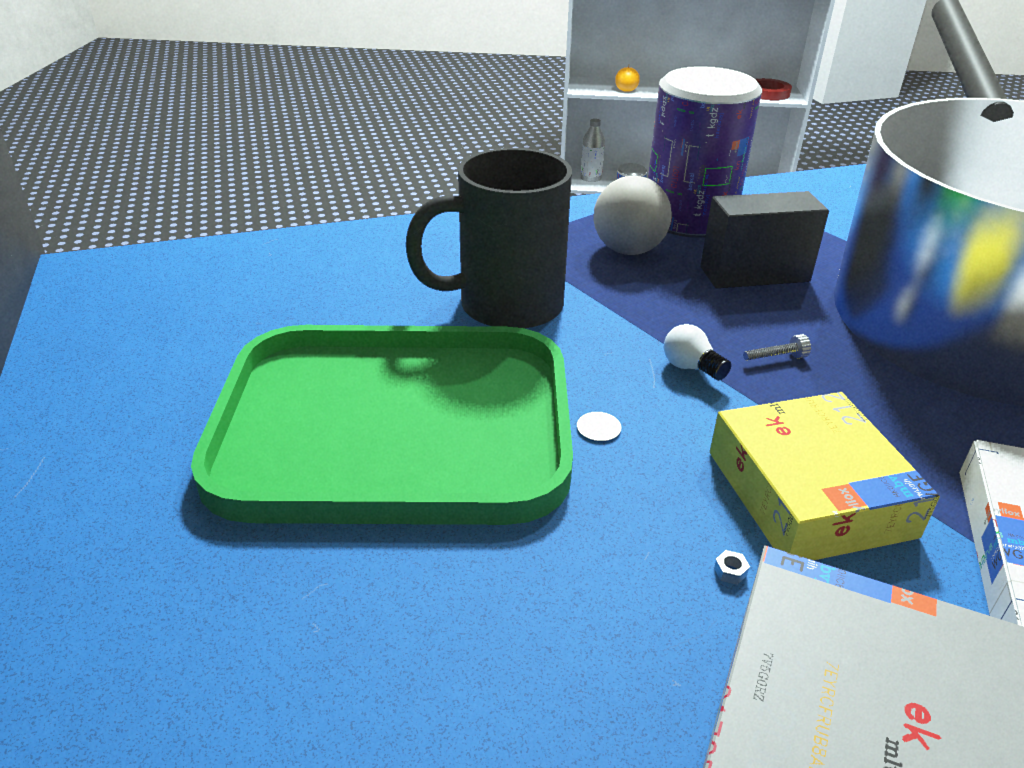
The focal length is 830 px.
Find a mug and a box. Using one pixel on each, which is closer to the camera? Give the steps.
Mug: at (504, 236), depth ≈ 50.1 cm
Box: at (820, 477), depth ≈ 38.9 cm
Depths: 38.9 < 50.1
Closer: box
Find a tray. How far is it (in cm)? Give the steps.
Location: (389, 427)
Edges: (207, 423), (569, 425)
Span in pixels = √((569 - 207)² + (425 - 423)²) = 362 px
True span ≈ 19.0 cm
Depth = focal length · true span / span in pixels = 830 · 19.0 / 362 = 43.6 cm
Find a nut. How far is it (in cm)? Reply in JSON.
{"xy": [734, 562], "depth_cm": 38.2}
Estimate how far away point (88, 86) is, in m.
3.065
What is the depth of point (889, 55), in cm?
298.4
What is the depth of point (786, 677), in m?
0.271
